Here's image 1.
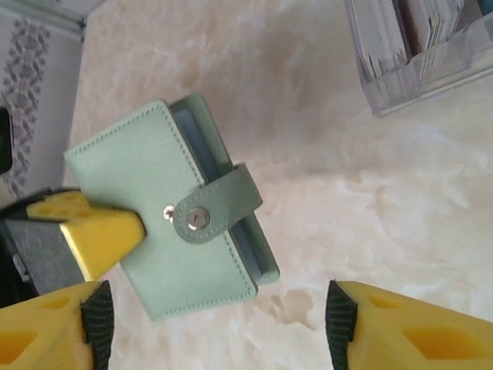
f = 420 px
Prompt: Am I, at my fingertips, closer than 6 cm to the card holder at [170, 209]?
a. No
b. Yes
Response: a

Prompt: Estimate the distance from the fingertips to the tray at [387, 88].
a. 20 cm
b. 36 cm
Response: a

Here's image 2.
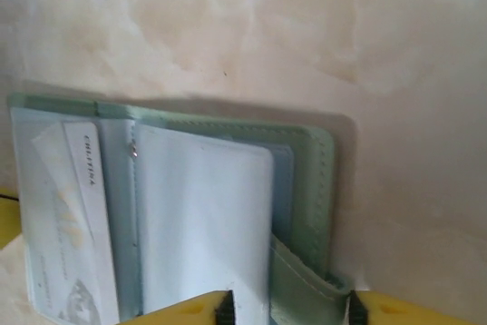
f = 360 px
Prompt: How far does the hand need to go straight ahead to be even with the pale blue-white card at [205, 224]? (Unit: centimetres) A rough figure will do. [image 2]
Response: 3 cm

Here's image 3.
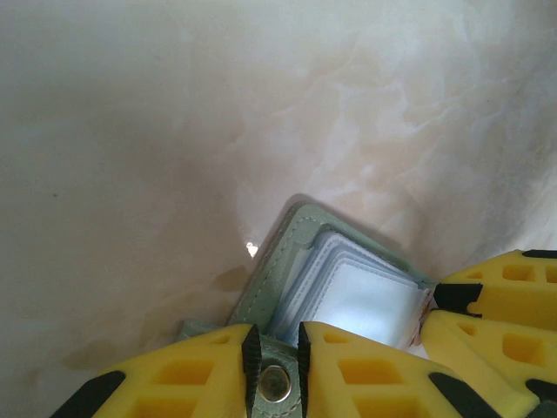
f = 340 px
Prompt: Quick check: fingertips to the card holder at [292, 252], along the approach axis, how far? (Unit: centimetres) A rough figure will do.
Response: 1 cm

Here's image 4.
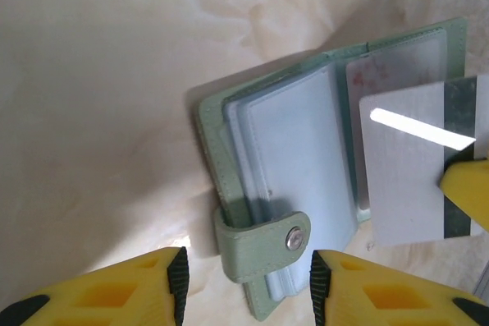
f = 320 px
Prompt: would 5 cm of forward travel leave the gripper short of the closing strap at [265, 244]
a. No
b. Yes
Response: a

